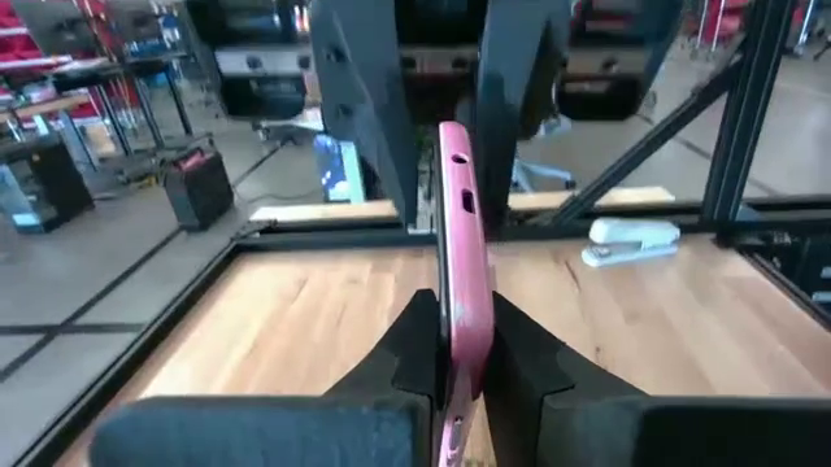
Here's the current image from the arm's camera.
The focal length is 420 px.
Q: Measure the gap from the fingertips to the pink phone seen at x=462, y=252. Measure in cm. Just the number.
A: 2.8
